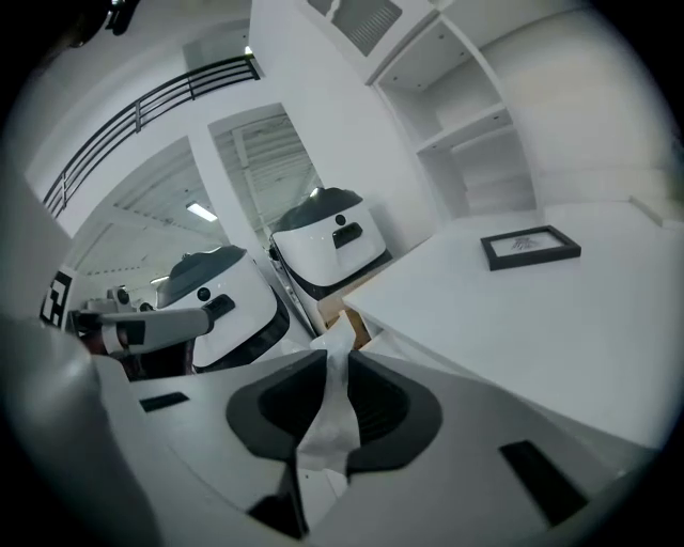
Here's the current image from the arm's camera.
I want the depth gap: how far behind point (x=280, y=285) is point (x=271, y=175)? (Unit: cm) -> about 186cm
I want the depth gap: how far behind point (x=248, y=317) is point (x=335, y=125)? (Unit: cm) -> about 25cm
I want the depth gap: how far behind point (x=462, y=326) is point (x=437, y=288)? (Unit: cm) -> about 8cm
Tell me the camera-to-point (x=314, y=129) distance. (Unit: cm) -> about 108cm
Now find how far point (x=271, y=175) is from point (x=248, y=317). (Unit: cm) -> about 380cm
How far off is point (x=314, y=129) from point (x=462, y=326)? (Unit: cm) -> about 158cm
